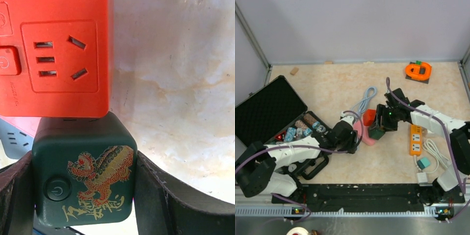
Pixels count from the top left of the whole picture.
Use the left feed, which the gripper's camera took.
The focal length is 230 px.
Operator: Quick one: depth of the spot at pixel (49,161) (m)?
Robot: approximately 0.110 m
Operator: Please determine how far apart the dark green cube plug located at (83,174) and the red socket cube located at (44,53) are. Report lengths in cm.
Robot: approximately 6.2 cm
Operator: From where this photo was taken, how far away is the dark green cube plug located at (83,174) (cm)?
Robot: approximately 11.5 cm
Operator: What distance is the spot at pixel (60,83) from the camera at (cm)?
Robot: approximately 10.6 cm
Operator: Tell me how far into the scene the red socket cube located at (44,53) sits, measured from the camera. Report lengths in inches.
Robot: approximately 3.9 in
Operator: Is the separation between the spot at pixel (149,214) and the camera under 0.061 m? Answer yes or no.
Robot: no
